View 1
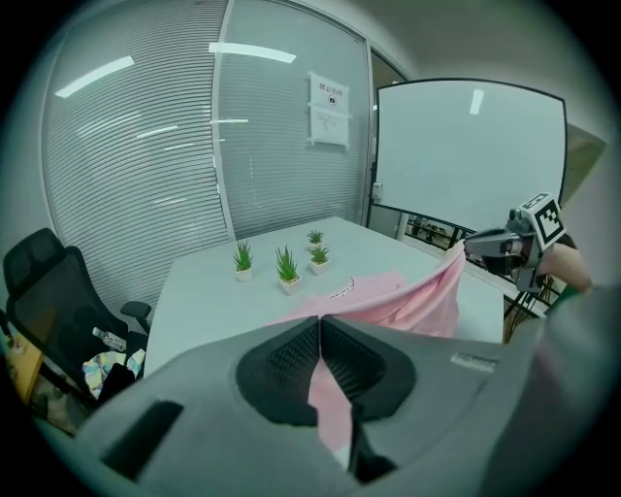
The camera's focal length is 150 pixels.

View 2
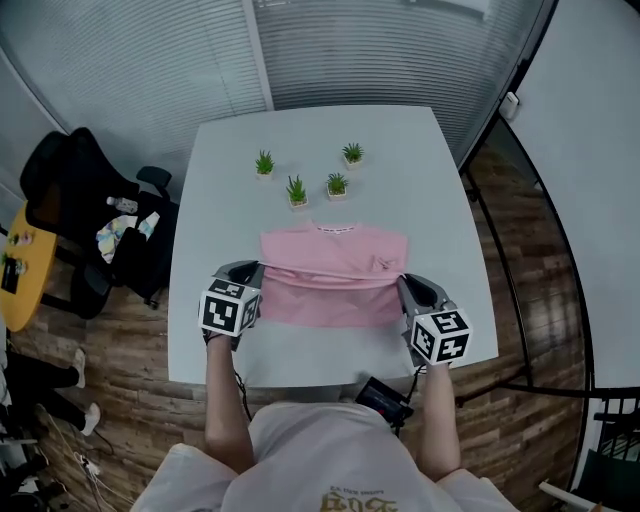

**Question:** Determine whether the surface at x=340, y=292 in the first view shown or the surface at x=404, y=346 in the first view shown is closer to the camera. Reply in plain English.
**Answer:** Comparing the surface at x=340, y=292 in the first view shown and the surface at x=404, y=346 in the first view shown, the smaller distance from the camera belongs to the surface at x=404, y=346 in the first view shown.

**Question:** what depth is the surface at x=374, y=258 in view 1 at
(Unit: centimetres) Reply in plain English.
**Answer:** The surface at x=374, y=258 in view 1 sits 54.8 centimeters from the camera.

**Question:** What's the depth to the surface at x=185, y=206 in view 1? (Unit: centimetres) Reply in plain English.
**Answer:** From the lens, the surface at x=185, y=206 in view 1 is about 56.3 centimeters away.

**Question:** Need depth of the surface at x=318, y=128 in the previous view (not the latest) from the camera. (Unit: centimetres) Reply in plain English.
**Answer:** The camera is separated from the surface at x=318, y=128 in the previous view (not the latest) by 76.3 centimeters.

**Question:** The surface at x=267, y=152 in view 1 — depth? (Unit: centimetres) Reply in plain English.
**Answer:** The surface at x=267, y=152 in view 1 lies at roughly 69.3 centimeters from the camera.

